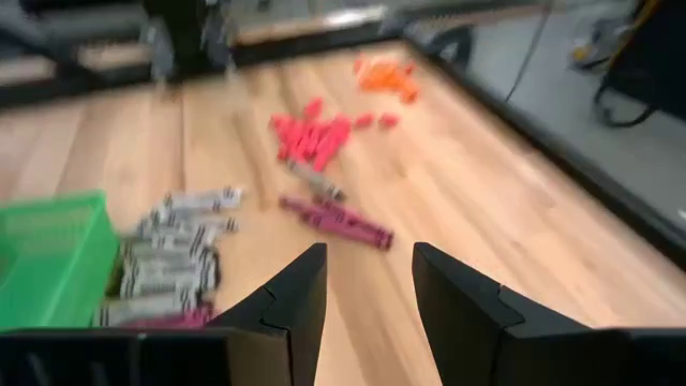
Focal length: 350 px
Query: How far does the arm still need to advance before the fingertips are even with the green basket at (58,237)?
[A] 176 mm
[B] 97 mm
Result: A
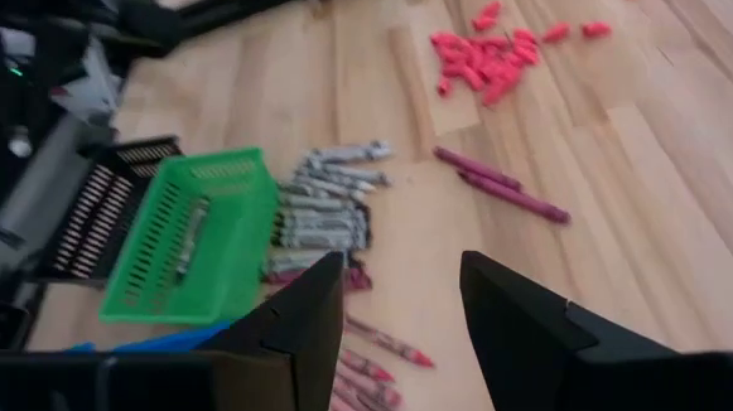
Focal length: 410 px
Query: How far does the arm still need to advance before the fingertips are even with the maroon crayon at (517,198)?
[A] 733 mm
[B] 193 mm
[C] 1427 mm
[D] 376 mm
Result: B
